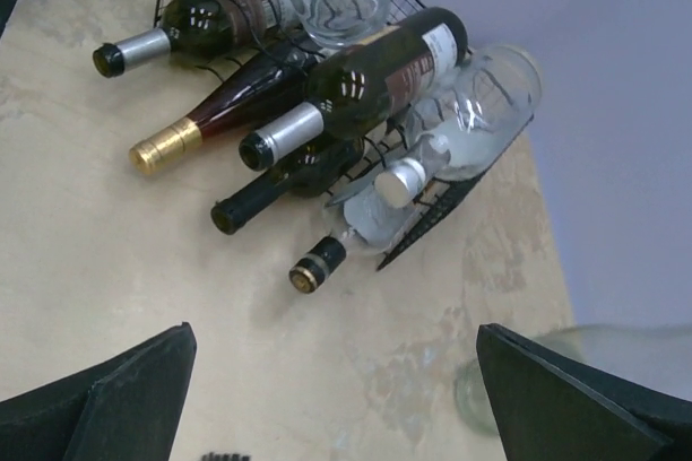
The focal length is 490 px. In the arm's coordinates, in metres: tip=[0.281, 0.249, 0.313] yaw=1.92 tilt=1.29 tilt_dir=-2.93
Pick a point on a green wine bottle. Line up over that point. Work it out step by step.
Green wine bottle: at (305, 173)
Spot straight below the gripper: (166, 434)
Offset right in the picture ≈ 0.081 m
Offset up in the picture ≈ 0.229 m
Picture right, in the arm's axes = (cos(yaw), sin(yaw)) = (cos(1.92), sin(1.92)) = (-0.342, 0.940)
Picture up, in the arm's axes = (-sin(yaw), cos(yaw)) = (-0.940, -0.342)
Move = offset right × picture right + offset up × picture up = 0.081 × (-0.342, 0.940) + 0.229 × (-0.940, -0.342) = (-0.243, -0.002) m
New position = tip + move = (0.281, 0.249) + (-0.243, -0.002) = (0.038, 0.247) m
Distance to move = √((-0.243)² + (-0.002)²) = 0.243 m
Lined up already (within 0.02 m)? 0.243 ≥ 0.02, so no
